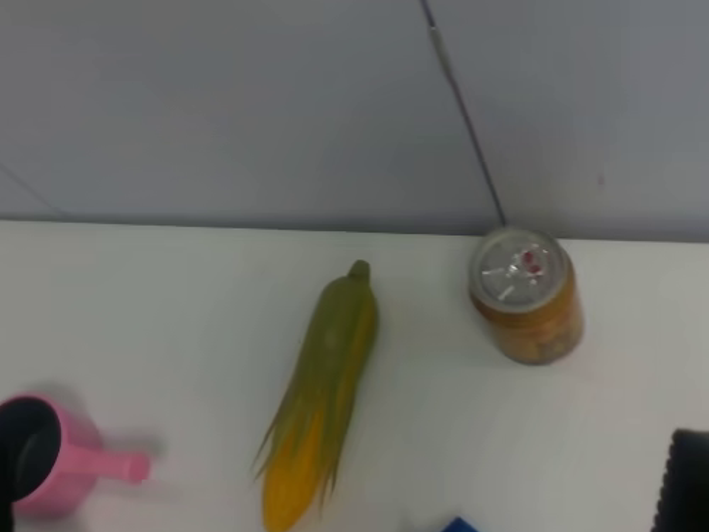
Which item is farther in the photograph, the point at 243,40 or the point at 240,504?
the point at 240,504

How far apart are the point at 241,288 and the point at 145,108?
183 millimetres

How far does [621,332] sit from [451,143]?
0.170m

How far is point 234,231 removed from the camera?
0.714 metres

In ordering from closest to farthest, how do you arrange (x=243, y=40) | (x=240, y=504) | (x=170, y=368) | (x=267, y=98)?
(x=243, y=40) → (x=267, y=98) → (x=240, y=504) → (x=170, y=368)

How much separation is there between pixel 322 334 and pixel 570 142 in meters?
0.207

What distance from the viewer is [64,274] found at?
75.4 centimetres

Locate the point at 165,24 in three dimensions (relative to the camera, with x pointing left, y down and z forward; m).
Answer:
(0.103, -0.130, 0.464)

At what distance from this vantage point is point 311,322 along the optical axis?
0.610 meters

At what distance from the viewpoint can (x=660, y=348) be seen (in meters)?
0.560

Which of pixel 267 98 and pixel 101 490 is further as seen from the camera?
pixel 101 490

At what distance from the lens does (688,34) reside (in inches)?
16.09

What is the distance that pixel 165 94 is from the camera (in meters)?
0.533

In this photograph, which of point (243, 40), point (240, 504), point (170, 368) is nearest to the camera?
point (243, 40)

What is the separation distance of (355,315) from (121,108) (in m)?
0.210

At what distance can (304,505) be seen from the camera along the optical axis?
1.851 ft

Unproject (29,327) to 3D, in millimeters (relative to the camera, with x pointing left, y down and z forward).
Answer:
(285, 53, 741)

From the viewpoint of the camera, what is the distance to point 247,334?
26.14 inches

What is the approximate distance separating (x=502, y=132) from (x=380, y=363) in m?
0.192

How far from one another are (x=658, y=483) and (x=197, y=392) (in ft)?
1.090

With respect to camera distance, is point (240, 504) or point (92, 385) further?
point (92, 385)

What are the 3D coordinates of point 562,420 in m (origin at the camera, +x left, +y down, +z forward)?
(-0.134, 0.100, 0.557)

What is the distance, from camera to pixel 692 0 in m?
0.387
